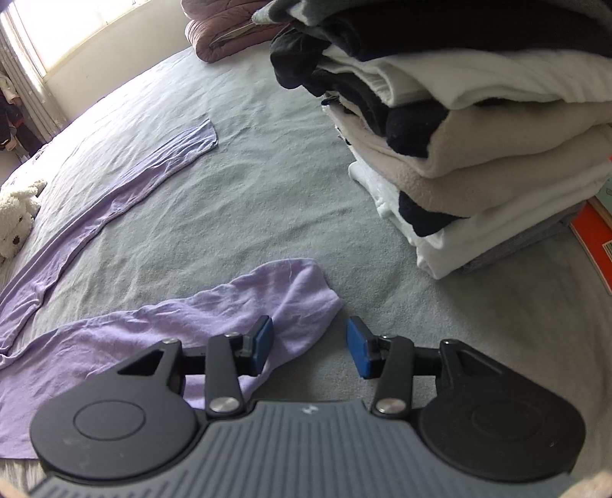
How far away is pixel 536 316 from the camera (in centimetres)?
13.2

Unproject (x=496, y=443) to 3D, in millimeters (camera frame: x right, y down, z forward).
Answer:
(38, 38, 38)

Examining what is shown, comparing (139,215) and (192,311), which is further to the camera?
(139,215)

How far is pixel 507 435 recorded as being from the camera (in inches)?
1.54

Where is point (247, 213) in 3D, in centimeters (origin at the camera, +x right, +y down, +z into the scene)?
(-5.2, -3.5, 24.0)

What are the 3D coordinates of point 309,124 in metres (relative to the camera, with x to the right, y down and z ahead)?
(0.001, -0.146, 0.296)

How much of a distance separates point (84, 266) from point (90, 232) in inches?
2.25

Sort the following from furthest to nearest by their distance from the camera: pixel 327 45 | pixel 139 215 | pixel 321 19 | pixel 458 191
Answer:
pixel 139 215, pixel 327 45, pixel 458 191, pixel 321 19

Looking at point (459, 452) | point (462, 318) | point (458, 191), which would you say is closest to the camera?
point (459, 452)

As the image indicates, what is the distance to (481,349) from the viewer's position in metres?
0.13

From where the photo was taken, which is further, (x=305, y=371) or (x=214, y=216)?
(x=214, y=216)

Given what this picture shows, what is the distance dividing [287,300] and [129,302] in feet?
0.51

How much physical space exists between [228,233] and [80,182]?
44.2 centimetres

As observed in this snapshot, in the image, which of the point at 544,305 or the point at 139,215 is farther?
the point at 139,215

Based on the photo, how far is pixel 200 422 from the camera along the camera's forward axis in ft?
0.17

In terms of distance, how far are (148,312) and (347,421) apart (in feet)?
0.63

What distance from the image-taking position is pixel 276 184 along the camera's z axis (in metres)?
0.25

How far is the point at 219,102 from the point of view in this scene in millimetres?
401

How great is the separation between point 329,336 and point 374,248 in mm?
70

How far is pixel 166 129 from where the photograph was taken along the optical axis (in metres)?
0.40

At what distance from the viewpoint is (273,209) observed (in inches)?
9.25

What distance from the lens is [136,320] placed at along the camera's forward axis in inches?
7.63

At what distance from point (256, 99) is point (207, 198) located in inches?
8.13
